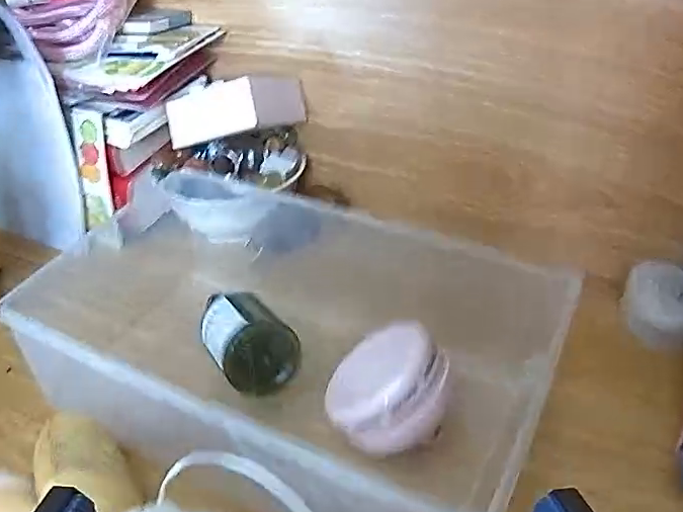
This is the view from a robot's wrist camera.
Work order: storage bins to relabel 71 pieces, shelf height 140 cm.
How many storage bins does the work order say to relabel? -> The work order says to relabel 71 storage bins.
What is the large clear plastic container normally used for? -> It is normally used for storing and holding things together.
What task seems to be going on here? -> The gripper seems to be picking up objects from a bin or placing them into it.
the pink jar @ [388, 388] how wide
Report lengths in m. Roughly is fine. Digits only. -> 0.06
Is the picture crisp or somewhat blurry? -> The picture is somewhat blurry and soft, with little fine detail.
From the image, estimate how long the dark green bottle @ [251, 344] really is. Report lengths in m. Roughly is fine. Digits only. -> 0.06
